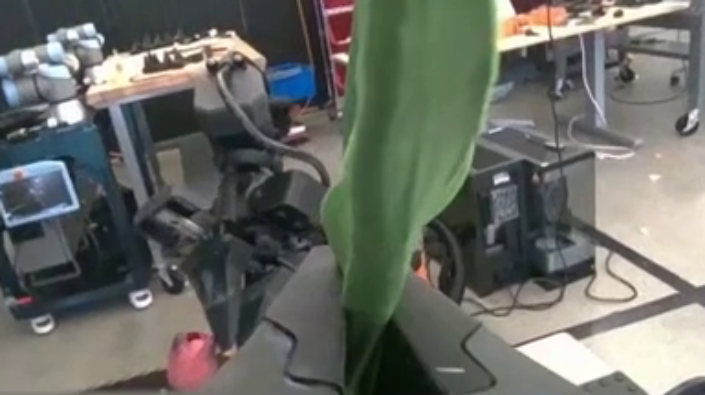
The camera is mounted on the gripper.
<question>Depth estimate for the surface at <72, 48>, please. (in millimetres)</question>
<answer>2823 mm</answer>
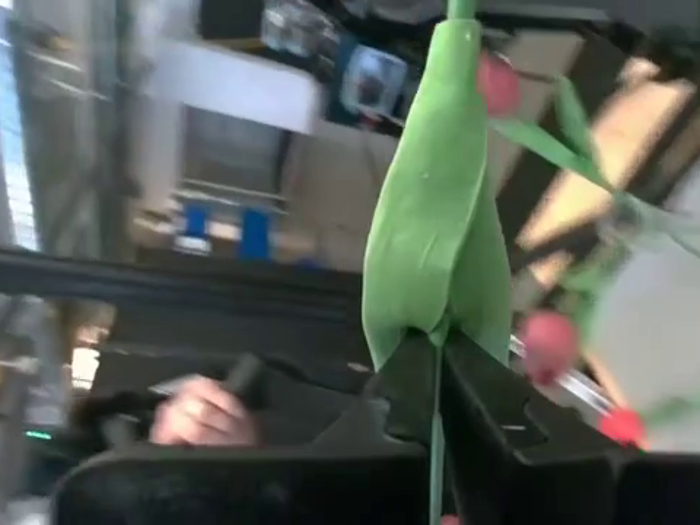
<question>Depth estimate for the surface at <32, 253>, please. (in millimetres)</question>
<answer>451 mm</answer>
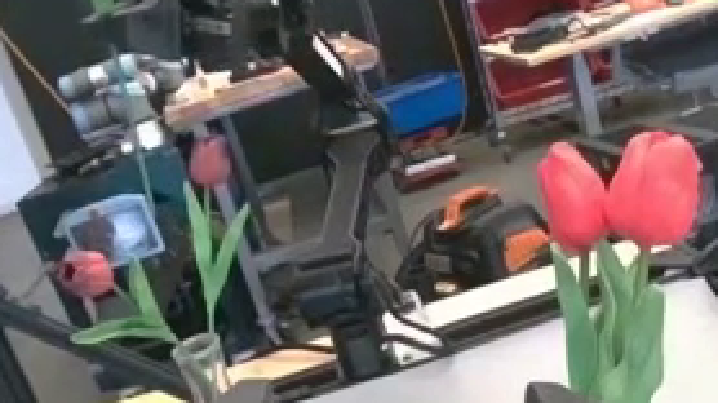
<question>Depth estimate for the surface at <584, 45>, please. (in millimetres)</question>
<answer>3130 mm</answer>
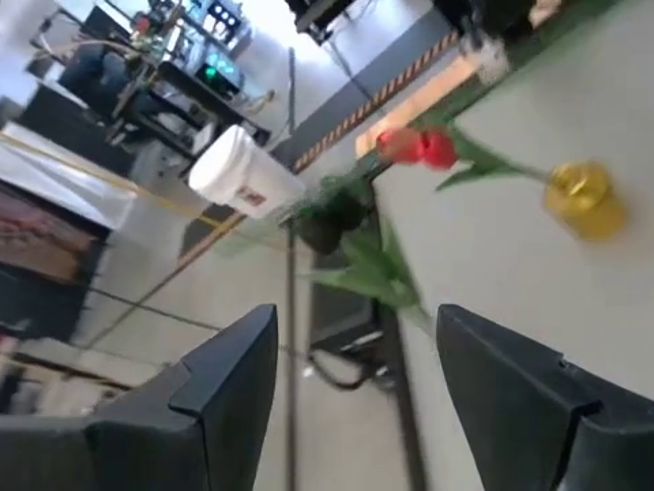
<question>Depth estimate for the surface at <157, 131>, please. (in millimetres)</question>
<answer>4209 mm</answer>
